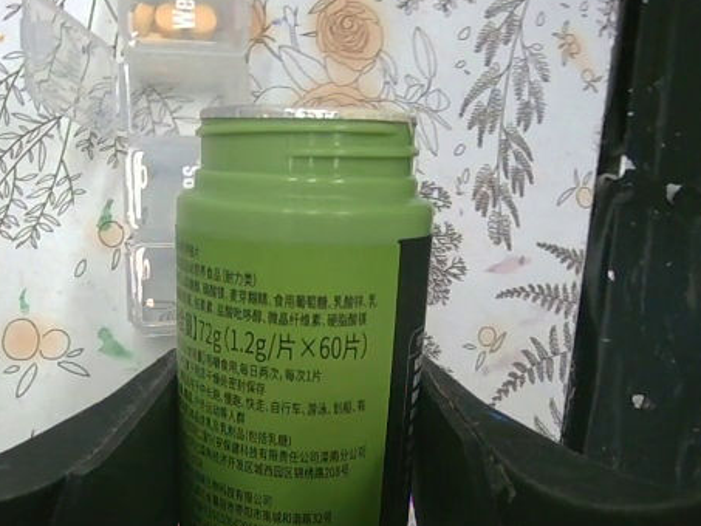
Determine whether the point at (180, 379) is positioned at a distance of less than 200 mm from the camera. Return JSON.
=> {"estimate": true}
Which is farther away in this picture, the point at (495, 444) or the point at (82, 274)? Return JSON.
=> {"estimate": "point at (82, 274)"}
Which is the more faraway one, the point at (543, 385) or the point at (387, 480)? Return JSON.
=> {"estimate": "point at (543, 385)"}
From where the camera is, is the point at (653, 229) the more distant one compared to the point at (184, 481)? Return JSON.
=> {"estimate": true}
